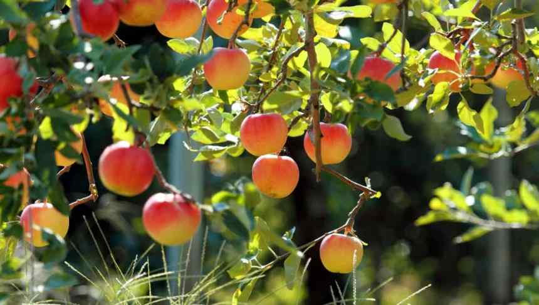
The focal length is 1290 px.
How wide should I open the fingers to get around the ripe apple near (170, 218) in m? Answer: 0.07 metres.
